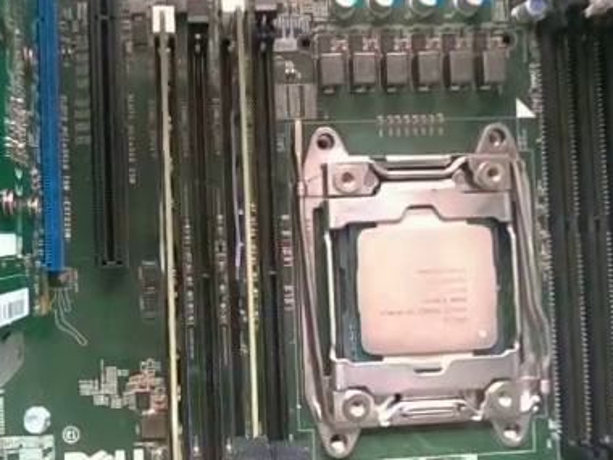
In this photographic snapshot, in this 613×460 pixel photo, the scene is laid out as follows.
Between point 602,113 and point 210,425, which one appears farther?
point 602,113

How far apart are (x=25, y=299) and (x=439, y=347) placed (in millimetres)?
123

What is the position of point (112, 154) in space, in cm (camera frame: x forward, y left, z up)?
(19.0, 5.9, 2.3)

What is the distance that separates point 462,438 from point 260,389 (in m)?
0.067

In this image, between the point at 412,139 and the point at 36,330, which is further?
the point at 412,139

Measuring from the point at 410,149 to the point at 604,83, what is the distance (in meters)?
0.069

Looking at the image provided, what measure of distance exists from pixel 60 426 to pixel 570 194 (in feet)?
0.579

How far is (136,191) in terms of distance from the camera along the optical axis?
0.194m

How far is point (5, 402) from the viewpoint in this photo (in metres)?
0.187

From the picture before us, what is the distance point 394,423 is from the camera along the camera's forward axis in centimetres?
20.2

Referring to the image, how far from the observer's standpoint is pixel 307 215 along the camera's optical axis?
20.1 centimetres

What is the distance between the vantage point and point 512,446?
0.212m

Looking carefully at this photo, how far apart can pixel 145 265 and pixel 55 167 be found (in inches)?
1.61

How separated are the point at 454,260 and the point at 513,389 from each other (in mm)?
45

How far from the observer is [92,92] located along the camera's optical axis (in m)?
0.189

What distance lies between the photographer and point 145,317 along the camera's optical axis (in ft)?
0.639

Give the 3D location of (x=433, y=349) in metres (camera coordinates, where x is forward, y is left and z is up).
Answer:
(0.202, -0.038, -0.037)

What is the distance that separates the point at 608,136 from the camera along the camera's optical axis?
0.220 meters

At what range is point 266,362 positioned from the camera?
0.650ft

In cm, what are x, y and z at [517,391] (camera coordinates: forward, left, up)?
(20.9, -6.5, -5.0)
